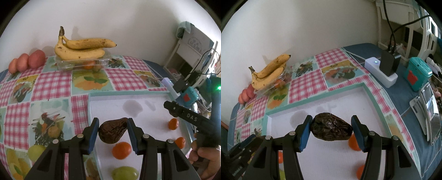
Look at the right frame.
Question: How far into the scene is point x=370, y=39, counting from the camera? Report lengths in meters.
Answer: 0.374 m.

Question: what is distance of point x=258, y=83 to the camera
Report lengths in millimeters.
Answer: 242 mm.

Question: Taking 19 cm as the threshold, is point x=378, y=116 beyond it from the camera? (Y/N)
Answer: N.

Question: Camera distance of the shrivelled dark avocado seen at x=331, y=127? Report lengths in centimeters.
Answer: 9.6 cm.

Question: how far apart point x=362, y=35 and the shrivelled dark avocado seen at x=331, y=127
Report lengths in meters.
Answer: 0.472 m.

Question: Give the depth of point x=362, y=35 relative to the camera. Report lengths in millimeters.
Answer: 352 mm.

